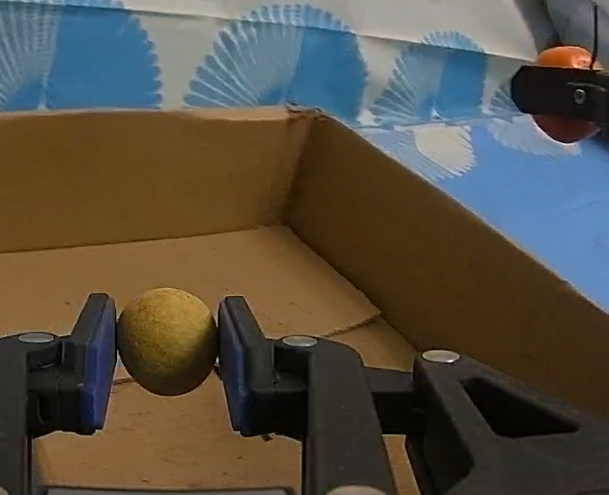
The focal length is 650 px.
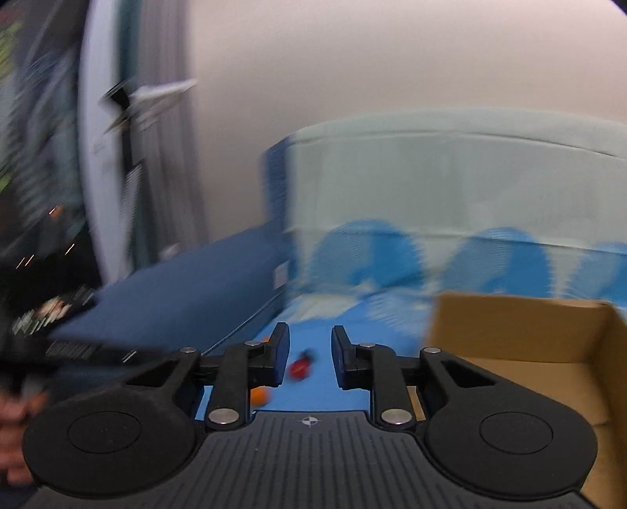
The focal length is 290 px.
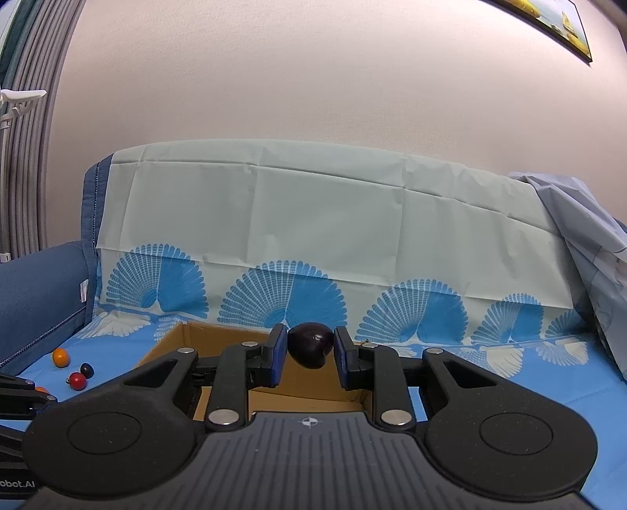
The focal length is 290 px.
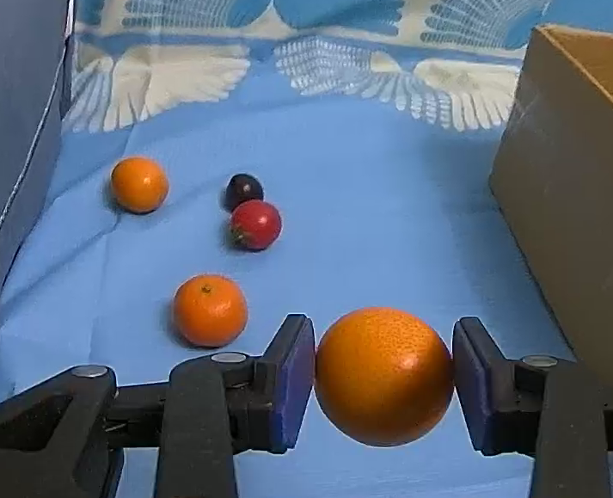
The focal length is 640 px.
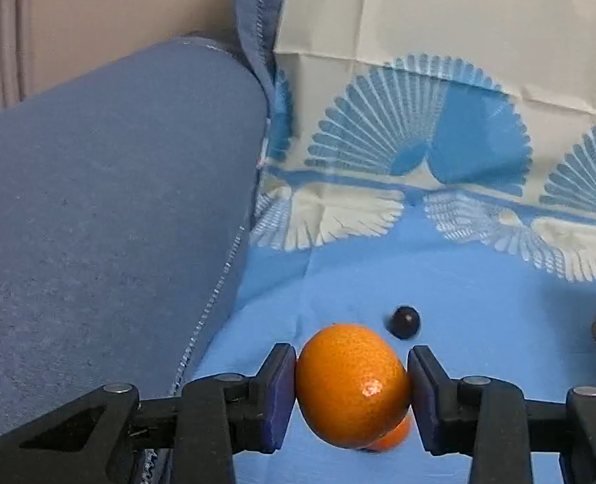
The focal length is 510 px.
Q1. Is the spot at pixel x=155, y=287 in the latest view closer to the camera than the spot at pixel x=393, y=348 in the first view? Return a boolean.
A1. True

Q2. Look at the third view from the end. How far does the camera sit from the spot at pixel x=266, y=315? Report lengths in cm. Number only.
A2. 61.7

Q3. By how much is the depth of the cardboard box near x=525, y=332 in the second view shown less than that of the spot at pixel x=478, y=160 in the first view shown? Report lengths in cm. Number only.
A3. 53.9

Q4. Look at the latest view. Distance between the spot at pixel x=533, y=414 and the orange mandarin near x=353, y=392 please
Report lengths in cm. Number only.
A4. 5.0

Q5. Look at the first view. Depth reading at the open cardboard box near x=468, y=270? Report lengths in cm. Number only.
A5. 39.9

